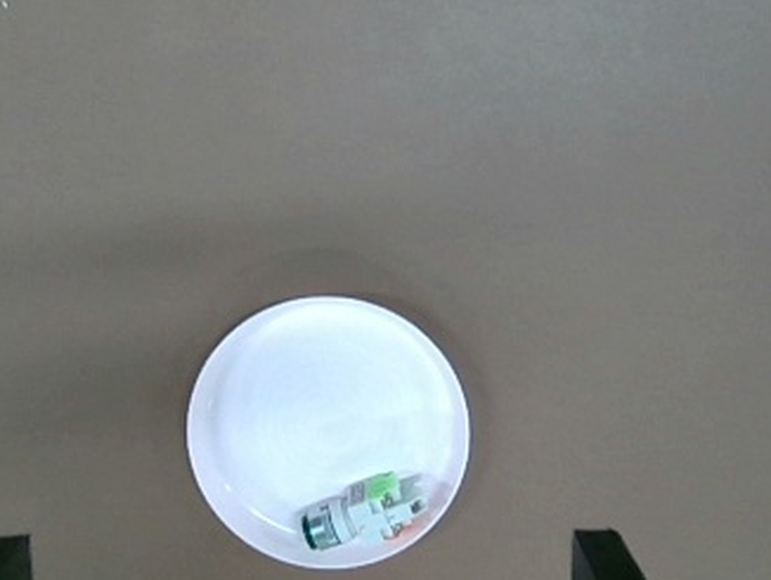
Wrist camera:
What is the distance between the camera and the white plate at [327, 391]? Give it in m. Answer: 0.600 meters.
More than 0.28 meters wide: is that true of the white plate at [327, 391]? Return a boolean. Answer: False
